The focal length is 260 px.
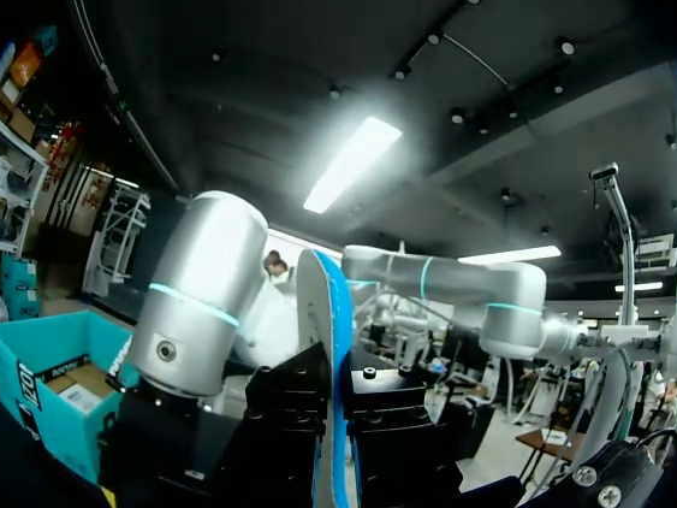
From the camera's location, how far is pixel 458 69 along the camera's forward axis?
1336 millimetres

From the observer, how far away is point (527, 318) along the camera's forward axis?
360 mm

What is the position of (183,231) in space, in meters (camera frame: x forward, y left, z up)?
(0.203, 0.143, 0.021)

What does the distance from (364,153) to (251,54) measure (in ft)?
4.430

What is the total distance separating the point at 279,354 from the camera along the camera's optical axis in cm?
27.8

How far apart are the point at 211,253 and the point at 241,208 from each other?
0.175 ft

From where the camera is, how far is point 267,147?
9.625 ft

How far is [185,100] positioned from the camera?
219.8 centimetres

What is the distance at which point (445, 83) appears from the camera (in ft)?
4.962

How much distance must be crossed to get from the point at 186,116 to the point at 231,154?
3.019 feet

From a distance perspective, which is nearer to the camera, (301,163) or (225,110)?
(225,110)

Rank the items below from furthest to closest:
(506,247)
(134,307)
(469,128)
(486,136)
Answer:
(506,247)
(469,128)
(486,136)
(134,307)

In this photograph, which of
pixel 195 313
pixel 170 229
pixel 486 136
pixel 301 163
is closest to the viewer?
pixel 195 313

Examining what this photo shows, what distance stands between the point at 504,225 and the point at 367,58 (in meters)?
2.876

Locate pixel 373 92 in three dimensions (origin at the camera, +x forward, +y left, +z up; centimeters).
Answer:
(182.8, -30.0, 137.0)

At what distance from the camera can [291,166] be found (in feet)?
10.646

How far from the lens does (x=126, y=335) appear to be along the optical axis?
0.484 meters

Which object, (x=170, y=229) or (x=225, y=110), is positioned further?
(x=225, y=110)

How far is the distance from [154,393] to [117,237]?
409.6 cm

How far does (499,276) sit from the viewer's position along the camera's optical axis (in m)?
0.411

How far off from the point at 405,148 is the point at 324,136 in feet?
2.889

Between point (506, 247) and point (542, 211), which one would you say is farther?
point (506, 247)

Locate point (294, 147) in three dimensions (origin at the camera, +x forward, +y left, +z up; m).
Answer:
(2.834, 0.529, 1.278)
